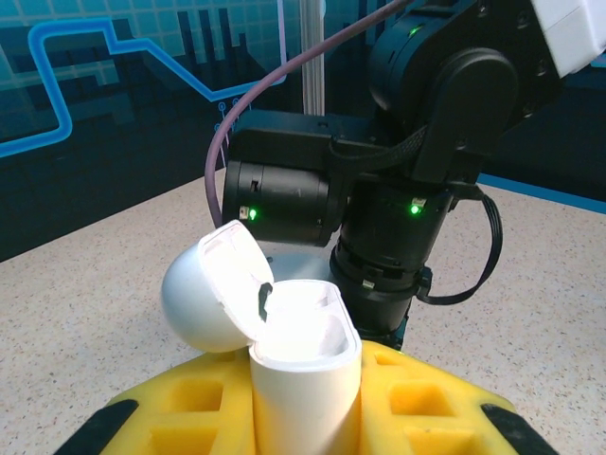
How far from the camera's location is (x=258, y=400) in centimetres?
6.7

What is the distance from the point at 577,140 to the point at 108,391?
0.750m

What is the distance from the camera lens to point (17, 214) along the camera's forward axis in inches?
20.93

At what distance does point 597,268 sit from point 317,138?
0.470 meters

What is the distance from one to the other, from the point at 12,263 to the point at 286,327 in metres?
0.614

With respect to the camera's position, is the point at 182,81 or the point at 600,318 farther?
the point at 182,81

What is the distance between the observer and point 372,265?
0.705 feet

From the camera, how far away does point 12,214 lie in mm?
528

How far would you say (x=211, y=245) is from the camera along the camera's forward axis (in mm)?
72

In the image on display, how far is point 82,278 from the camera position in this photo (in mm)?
490

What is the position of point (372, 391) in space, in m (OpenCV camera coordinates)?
(0.013, 0.030, 0.067)

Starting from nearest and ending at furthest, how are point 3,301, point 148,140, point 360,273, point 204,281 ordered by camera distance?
point 204,281 < point 360,273 < point 3,301 < point 148,140

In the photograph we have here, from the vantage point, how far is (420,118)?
157mm

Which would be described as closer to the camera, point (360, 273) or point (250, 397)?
point (250, 397)

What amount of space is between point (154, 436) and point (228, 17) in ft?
2.528

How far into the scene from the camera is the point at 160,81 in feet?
2.067

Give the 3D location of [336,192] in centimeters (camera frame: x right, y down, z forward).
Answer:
(1.7, -1.7, 18.4)
